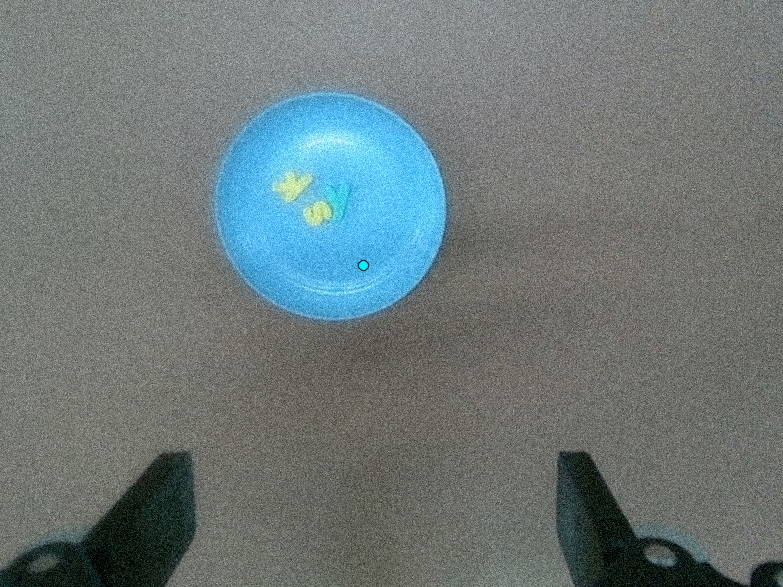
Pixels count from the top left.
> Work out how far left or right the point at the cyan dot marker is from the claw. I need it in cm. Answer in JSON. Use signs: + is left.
{"left_cm": 3.9}
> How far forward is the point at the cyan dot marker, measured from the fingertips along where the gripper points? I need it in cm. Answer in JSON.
{"value_cm": 39.3}
